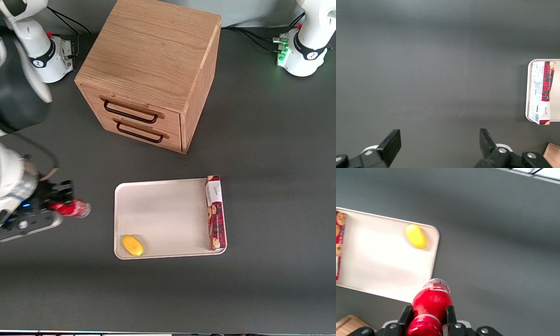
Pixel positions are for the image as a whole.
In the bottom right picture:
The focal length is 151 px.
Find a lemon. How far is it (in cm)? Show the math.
Pixel: (416, 236)
Edges: (408, 225), (424, 248)
Size in the image = √((424 − 408)² + (248 − 225)²) = 28 px
Physical size ≈ 8.4 cm
Depth = focal length × physical size / size in the image = 151 × 8.4 / 28 = 45.3 cm
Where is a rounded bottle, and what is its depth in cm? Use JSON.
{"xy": [429, 318], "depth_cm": 11.7}
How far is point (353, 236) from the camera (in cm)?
50.5
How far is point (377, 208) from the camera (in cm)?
48.9
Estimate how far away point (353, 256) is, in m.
0.514
